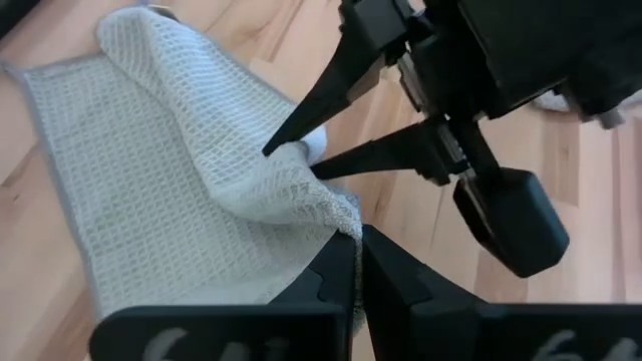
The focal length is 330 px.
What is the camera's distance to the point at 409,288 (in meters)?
0.06

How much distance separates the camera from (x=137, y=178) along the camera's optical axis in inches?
10.65

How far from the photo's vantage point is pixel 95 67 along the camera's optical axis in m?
0.31

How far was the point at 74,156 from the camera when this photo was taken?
27.4cm

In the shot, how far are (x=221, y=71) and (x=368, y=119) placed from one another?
0.488 ft

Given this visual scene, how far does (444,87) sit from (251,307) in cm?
12.7

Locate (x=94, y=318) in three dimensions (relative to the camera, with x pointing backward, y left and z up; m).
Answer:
(-0.232, 0.166, -0.097)

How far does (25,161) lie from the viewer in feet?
0.88

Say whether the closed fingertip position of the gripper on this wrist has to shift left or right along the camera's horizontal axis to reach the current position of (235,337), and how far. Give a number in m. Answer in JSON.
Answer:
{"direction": "left", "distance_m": 0.020}

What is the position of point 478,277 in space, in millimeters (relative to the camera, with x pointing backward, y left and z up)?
(-274, -131, -79)

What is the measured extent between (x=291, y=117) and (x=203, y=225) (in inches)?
5.82

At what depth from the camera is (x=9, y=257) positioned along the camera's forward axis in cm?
24.1

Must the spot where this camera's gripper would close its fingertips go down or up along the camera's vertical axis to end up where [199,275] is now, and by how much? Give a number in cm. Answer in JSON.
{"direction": "down", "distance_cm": 5.1}

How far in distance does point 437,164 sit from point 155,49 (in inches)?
10.48

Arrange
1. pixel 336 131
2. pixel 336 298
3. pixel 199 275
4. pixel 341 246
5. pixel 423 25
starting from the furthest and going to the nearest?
1. pixel 336 131
2. pixel 199 275
3. pixel 423 25
4. pixel 341 246
5. pixel 336 298

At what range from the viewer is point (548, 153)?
1.081 feet

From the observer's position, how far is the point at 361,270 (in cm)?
9.1

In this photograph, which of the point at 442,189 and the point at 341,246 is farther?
the point at 442,189

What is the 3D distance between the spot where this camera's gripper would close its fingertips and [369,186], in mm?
189

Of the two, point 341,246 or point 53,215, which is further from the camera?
point 53,215

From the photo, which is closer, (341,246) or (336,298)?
(336,298)

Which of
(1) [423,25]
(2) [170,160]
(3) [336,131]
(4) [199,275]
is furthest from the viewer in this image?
(3) [336,131]

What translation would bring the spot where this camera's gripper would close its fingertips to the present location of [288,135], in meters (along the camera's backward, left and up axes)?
(-0.052, 0.028, 0.043)

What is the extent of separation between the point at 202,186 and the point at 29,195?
0.14 metres

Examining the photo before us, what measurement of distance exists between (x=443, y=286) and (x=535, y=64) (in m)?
0.07

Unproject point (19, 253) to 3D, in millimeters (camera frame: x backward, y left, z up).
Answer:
(-243, 230, -52)

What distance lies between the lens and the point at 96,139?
11.07 inches
